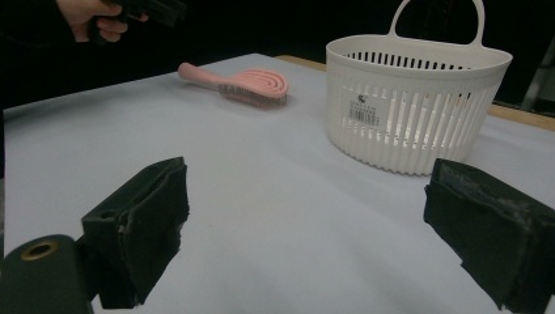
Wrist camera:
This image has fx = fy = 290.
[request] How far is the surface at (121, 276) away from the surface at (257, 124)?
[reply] 31.8 cm
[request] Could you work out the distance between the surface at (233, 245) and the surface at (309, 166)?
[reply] 11.6 cm
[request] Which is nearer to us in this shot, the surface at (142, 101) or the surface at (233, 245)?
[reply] The surface at (233, 245)
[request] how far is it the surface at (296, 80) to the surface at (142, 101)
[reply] 26.8 cm
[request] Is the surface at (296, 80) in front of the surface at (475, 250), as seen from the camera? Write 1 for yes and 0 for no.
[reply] 0
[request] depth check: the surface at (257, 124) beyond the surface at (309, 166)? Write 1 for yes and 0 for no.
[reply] 1
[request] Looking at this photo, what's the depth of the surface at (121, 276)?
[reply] 6.3 cm
